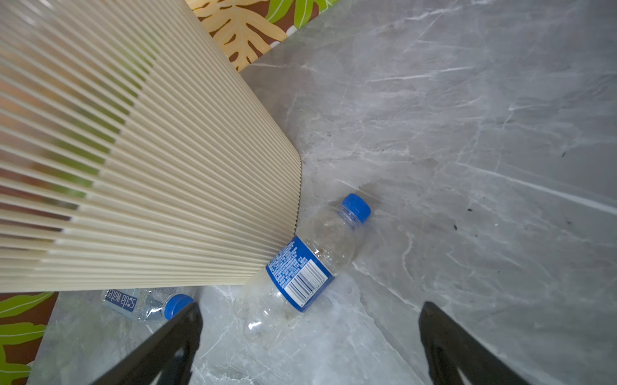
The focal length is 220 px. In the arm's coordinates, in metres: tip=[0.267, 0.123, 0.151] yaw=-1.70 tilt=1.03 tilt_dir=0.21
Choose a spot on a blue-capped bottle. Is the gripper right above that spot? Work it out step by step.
Blue-capped bottle: at (281, 290)
Spot straight below the gripper: (378, 311)
Gap right in the image ≈ -0.066 m
Gap up in the image ≈ 0.017 m
Image right, in the arm's axes = (cos(yaw), sin(yaw)) = (cos(-1.70), sin(-1.70)) = (-0.129, -0.992)
Image up, in the arm's axes = (-sin(yaw), cos(yaw)) = (0.992, -0.129)
Move = gap right × image right + gap up × image up = -0.066 × (-0.129, -0.992) + 0.017 × (0.992, -0.129) = (0.025, 0.063) m
New position = tip + move = (0.267, 0.123) + (0.025, 0.063) = (0.292, 0.186) m
Length of the move = √(0.025² + 0.063²) = 0.068 m
Lined up (within 0.02 m)? 0.068 ≥ 0.02, so no
